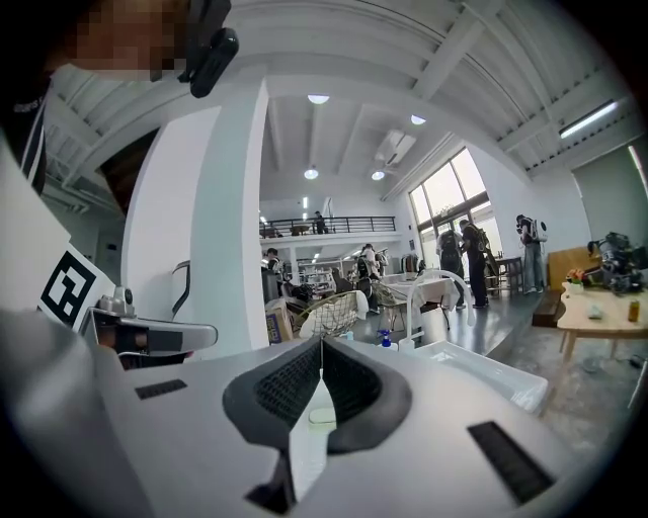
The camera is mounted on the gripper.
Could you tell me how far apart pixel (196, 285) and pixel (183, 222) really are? 1.29 m
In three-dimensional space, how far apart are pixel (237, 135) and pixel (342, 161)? 6.32 m
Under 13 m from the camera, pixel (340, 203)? yes
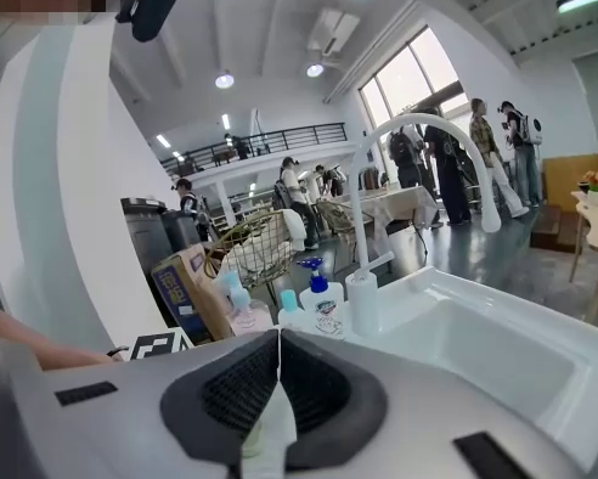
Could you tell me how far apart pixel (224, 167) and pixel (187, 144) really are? 1.48 m
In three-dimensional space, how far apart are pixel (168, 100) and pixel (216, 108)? 1.55 m
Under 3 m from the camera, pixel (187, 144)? no
